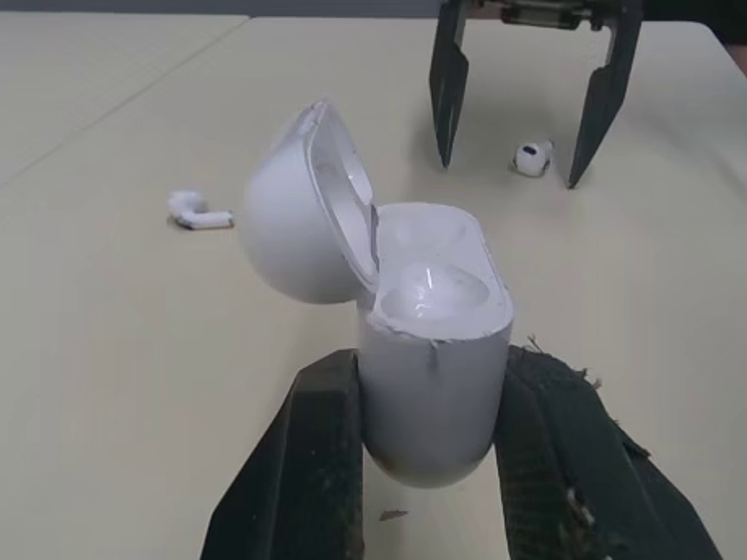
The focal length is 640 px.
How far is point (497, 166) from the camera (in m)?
0.316
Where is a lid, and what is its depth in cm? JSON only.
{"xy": [306, 218], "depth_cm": 7.7}
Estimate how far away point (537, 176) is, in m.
0.308
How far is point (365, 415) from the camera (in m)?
0.087
